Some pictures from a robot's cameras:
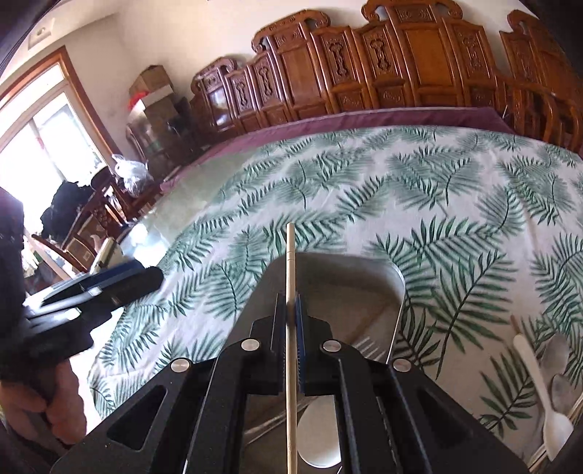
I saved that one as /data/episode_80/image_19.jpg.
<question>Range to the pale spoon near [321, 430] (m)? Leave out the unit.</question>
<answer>0.125</answer>
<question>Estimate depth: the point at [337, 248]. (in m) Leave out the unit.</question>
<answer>0.262</answer>
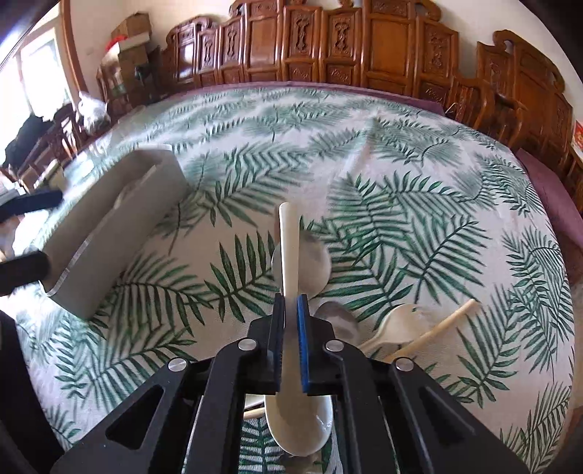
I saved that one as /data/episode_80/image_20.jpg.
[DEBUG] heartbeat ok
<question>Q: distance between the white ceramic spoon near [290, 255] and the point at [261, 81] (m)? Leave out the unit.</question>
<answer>1.374</answer>
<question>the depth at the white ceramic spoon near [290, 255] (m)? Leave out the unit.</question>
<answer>0.134</answer>
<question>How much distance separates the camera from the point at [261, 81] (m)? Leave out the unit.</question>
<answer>1.070</answer>
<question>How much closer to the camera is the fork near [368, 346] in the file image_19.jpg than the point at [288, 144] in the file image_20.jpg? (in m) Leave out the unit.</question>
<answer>0.117</answer>
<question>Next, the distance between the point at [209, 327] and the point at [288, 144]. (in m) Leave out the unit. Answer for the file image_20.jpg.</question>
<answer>0.248</answer>
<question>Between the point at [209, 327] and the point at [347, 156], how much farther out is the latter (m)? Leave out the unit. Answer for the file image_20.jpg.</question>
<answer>0.113</answer>
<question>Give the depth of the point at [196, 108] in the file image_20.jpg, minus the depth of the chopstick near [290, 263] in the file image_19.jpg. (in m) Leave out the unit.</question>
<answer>0.350</answer>
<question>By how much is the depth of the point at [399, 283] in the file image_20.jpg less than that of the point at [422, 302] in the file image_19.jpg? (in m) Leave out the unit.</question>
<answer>0.024</answer>
